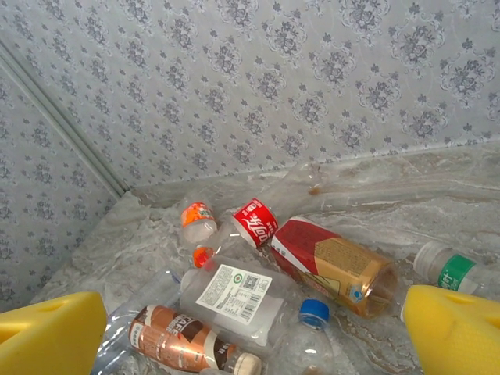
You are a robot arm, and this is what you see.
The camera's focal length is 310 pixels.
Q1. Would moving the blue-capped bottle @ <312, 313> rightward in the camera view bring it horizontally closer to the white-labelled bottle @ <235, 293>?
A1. no

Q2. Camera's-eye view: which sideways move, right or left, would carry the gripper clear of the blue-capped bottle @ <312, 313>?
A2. left

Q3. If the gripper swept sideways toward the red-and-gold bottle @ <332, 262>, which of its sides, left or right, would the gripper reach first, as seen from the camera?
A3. left

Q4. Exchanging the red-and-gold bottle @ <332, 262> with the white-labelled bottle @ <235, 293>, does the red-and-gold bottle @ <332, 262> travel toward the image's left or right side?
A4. left

